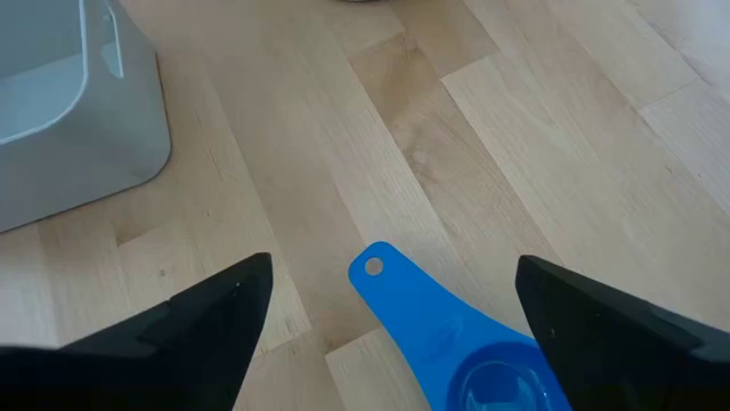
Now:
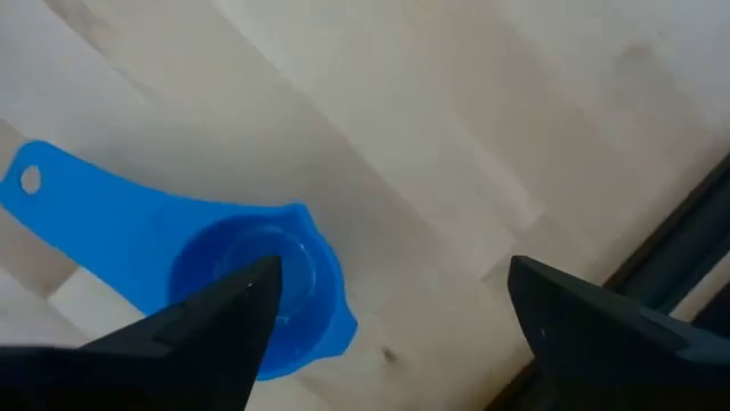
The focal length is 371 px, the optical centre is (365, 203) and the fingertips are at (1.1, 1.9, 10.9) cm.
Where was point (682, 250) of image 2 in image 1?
out of view
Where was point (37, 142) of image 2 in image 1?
[383, 242]
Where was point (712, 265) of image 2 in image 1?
out of view
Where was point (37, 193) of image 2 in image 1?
[376, 276]
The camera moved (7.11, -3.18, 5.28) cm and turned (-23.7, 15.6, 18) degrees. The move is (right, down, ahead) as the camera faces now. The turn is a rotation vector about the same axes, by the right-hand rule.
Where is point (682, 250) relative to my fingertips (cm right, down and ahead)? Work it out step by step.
Match in image 1: out of view, so can't triangulate
Depth ≈ 18.0 cm
Right of the camera ≈ 15.6 cm
Down from the camera ≈ 2.3 cm
From the fingertips = (right, down, depth) - fingertips = (15.6, 2.3, 18.0) - (1.1, 1.9, 10.9) = (14.5, 0.4, 7.1) cm
Between the fingers? no
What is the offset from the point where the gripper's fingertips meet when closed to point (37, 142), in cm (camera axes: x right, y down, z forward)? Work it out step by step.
Match in image 1: (383, 242)
Lens distortion: small
Corrected for the turn = (383, 242) rotated by (23.7, -15.6, -18) degrees = (266, 94)
Shift in x = 266 - 37 = 229 px
Pixels from centre = 266 - 365 = -99 px
Depth = (focal length · move right - pixels from centre · move ahead) / shift = (371 · 7.11 - (-99) · 5.28) / 229 = (2637.81 - (-522.72)) / 229 = 3160.53 / 229 = 13.8 cm
Right of the camera ≈ -12.4 cm
Down from the camera ≈ -2.3 cm
From the fingertips = (right, down, depth) - fingertips = (-12.4, -2.3, 13.8) - (1.1, 1.9, 10.9) = (-13.5, -4.2, 2.9) cm
Between the fingers? no
